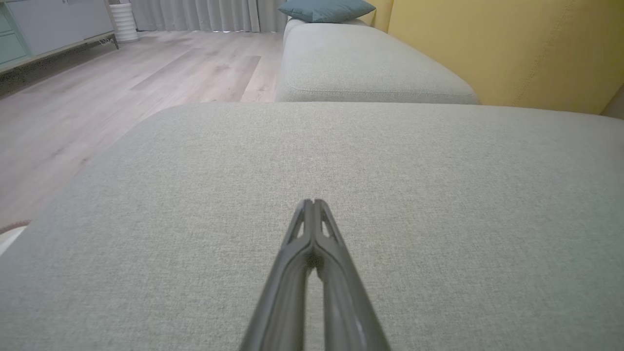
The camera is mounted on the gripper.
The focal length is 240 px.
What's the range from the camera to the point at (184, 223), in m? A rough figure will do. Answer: Roughly 0.21 metres from the viewpoint.
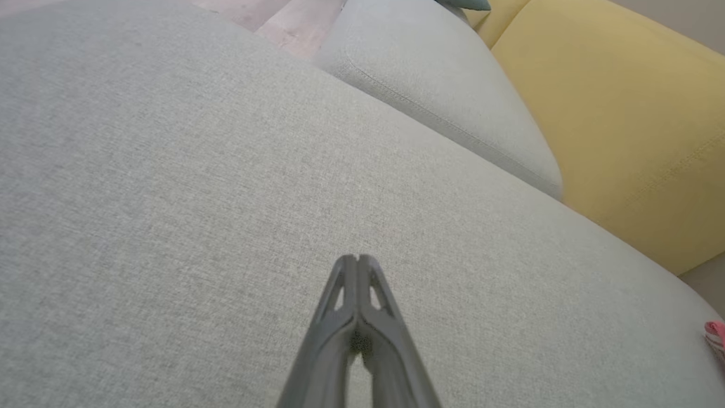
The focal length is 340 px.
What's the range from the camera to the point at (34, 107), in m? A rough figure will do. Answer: Roughly 0.19 metres from the viewpoint.
